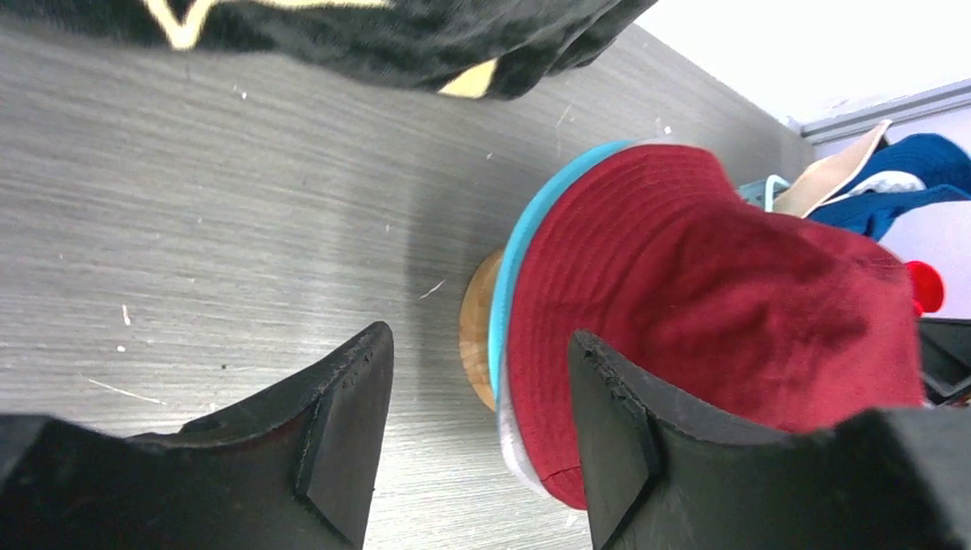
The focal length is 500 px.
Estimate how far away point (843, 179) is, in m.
0.481
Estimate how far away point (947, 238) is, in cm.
66.9
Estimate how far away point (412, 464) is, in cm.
35.0
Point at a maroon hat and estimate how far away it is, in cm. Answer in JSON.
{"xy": [750, 300], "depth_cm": 20.7}
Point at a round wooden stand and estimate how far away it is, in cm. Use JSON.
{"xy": [476, 303], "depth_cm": 37.0}
